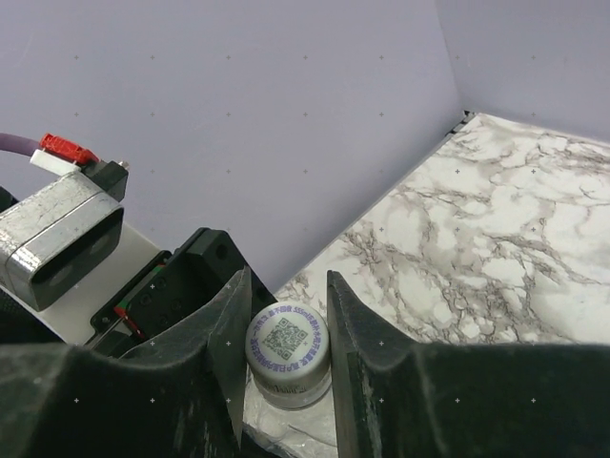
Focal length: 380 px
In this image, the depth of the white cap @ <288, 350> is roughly 118 mm.
